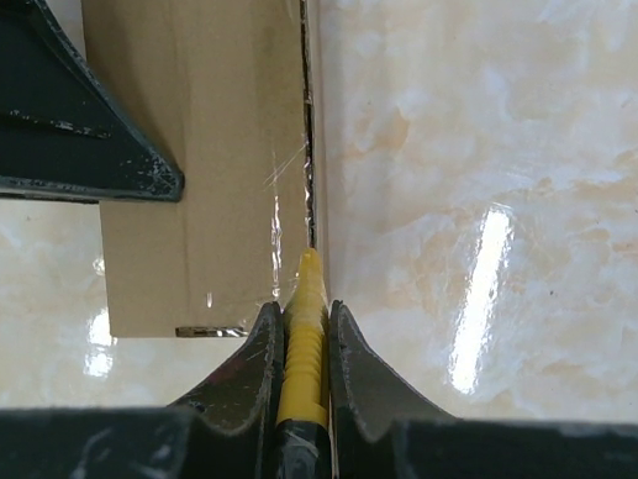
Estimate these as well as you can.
* **pixel (82, 277) range from camera (millimetres):** 266
* **pixel (602, 115) camera depth (millimetres):** 229
* **pixel (383, 391) camera depth (millimetres):** 82
* **pixel (395, 63) depth (from camera) (millimetres):** 236
* **pixel (395, 63) / pixel (349, 127) distance (millimetres):** 38
* **pixel (349, 127) camera range (millimetres):** 242
* **distance from camera to pixel (9, 68) (millimetres):** 159
* **pixel (69, 147) depth value (millimetres):** 172
